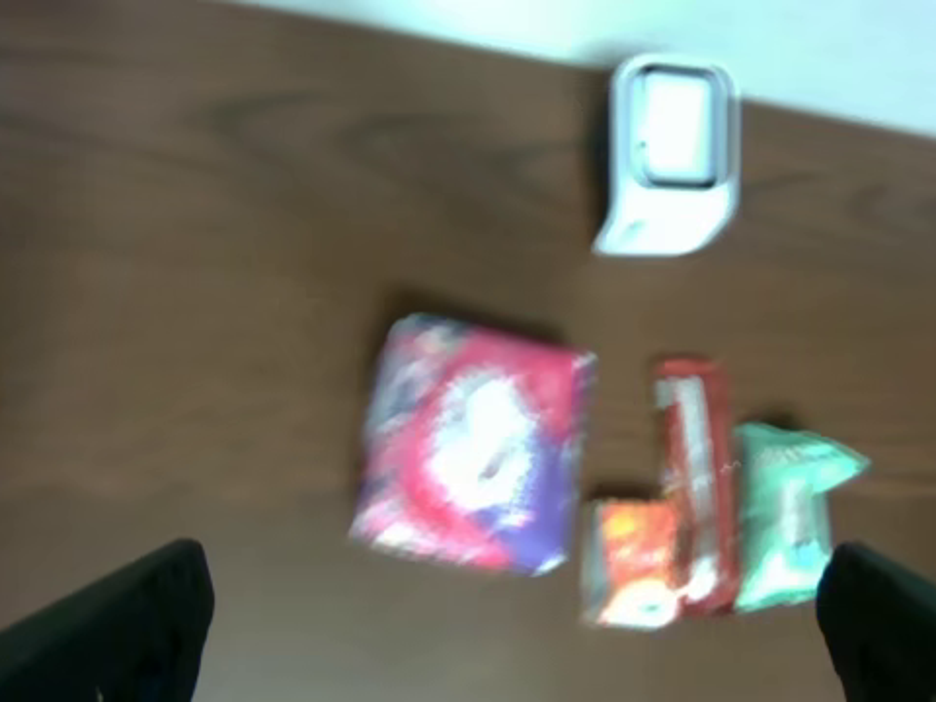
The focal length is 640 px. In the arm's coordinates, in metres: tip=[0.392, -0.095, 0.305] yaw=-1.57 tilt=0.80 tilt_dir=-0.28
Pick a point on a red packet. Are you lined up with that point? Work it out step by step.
Red packet: pixel (693, 402)
Going straight down, the gripper lands at: (363, 553)
Error right in the picture ≈ 0.219 m
Error up in the picture ≈ 0.105 m
Picture right, in the arm's axes = (cos(yaw), sin(yaw)) = (cos(-1.57), sin(-1.57)) = (0.001, -1.000)
Picture up, in the arm's axes = (-sin(yaw), cos(yaw)) = (1.000, 0.001)
Move = error right · picture right + error up · picture up = 0.219 · (0.001, -1.000) + 0.105 · (1.000, 0.001) = (0.105, -0.219) m
Goal = tip + move = (0.392, -0.095) + (0.105, -0.219) = (0.497, -0.314) m
Length of the move = √(0.105² + (-0.219)²) = 0.243 m
Lined up (within 0.02 m)? 0.243 ≥ 0.02, so no
